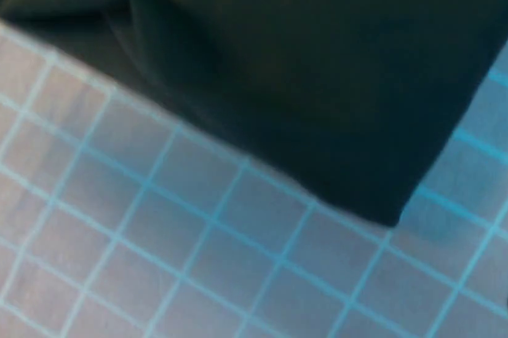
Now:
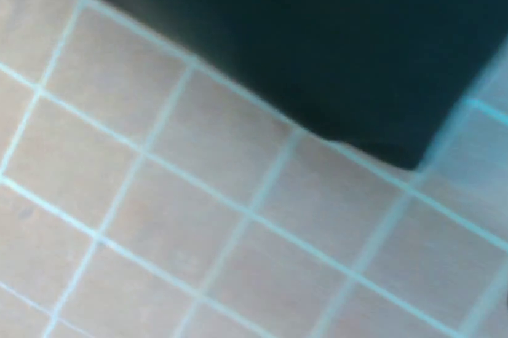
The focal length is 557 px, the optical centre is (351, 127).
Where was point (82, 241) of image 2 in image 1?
[169, 279]
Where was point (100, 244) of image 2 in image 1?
[182, 281]
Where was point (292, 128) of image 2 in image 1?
[306, 206]
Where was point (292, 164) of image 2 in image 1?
[308, 226]
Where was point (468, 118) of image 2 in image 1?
[419, 196]
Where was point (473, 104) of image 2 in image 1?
[421, 187]
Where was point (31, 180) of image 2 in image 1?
[139, 239]
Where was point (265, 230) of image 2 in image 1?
[290, 271]
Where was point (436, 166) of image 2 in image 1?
[400, 227]
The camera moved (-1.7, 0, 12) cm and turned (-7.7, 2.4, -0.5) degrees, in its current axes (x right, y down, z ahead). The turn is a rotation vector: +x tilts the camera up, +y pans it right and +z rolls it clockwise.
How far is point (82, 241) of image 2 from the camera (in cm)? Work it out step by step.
Match in image 1: (169, 279)
Lens distortion: small
Without the rotation = (169, 279) rotated by (7.7, -2.4, 0.5) degrees = (147, 201)
Shift in x = 147 − 82 = 65 px
Pixels from centre = 147 − 351 = -204 px
Depth = (focal length × move right − pixels from centre × move ahead) / shift = (557 × (-1.7) − (-204) × 12) / 65 = (-946.9 − (-2448)) / 65 = 1501.1 / 65 = 23.1 cm
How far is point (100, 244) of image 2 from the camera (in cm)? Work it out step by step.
Match in image 1: (182, 281)
Lens distortion: small
Without the rotation = (182, 281) rotated by (7.7, -2.4, 0.5) degrees = (160, 203)
Shift in x = 160 − 100 = 60 px
Pixels from centre = 160 − 351 = -191 px
Depth = (focal length × move right − pixels from centre × move ahead) / shift = (557 × (-1.7) − (-191) × 12) / 60 = (-946.9 − (-2292)) / 60 = 1345.1 / 60 = 22.4 cm
